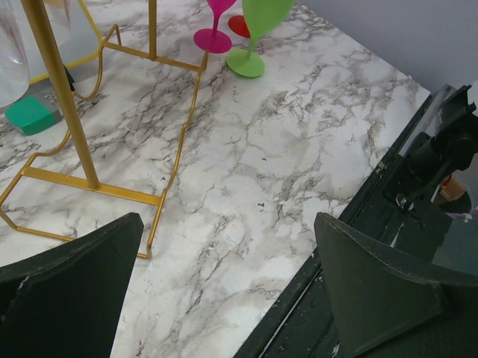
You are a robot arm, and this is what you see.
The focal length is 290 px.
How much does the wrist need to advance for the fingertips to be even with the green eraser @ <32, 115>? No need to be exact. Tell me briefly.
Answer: The approach depth from the fingertips to the green eraser @ <32, 115> is about 23 centimeters.
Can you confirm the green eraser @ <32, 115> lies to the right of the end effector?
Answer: No
